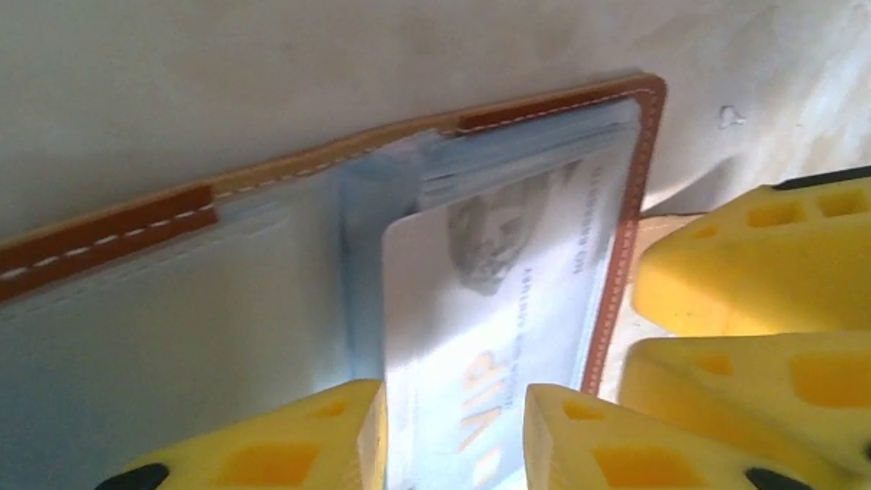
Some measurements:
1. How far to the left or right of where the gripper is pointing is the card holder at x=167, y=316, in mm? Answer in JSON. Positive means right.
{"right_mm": -41}
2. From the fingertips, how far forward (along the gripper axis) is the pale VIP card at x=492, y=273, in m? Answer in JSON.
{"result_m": 0.015}
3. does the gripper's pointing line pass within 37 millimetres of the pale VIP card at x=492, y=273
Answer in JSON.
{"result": true}
